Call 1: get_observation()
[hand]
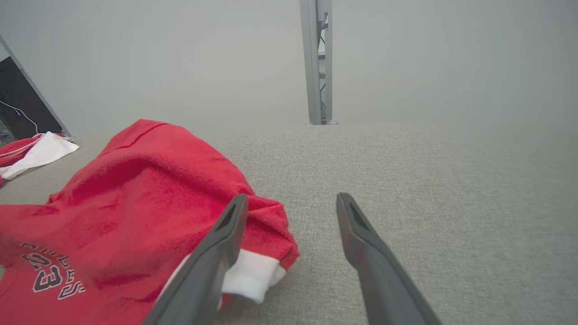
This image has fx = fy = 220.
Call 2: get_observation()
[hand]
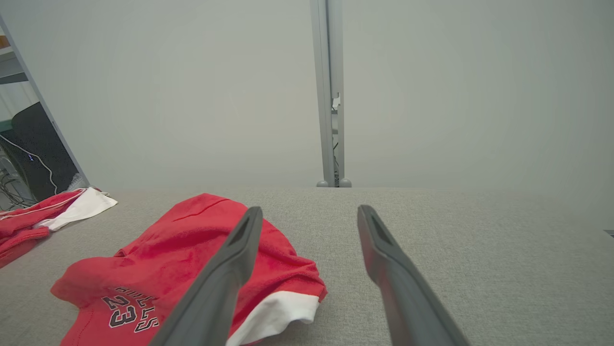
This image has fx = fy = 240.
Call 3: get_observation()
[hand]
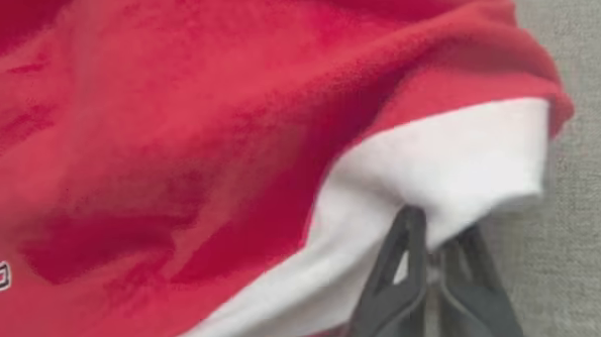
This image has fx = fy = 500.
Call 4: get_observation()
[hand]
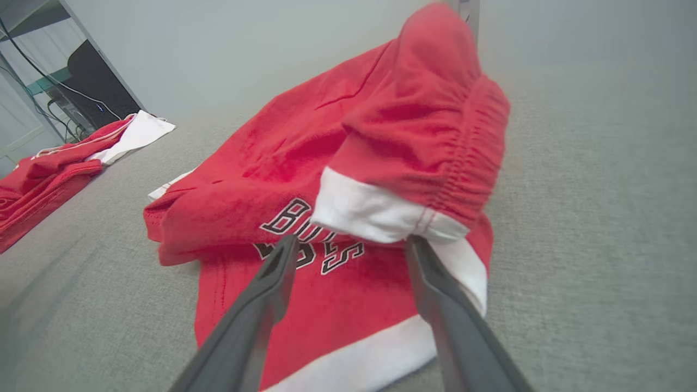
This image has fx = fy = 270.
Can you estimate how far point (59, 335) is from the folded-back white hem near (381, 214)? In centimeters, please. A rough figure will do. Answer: 24 centimeters.
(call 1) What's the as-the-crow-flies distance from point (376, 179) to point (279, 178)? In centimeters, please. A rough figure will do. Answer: 10 centimeters.
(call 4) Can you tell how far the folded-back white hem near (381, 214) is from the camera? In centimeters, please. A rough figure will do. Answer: 9 centimeters.
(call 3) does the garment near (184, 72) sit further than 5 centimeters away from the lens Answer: Yes.
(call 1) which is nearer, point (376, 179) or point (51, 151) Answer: Point (376, 179).
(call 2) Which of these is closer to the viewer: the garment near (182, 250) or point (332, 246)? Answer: The garment near (182, 250).
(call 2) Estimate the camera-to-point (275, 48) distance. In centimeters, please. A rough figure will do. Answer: 61 centimeters.
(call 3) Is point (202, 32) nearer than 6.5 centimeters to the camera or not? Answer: No.
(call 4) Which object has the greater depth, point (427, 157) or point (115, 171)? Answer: Point (115, 171).
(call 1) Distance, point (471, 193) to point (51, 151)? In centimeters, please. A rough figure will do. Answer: 62 centimeters.
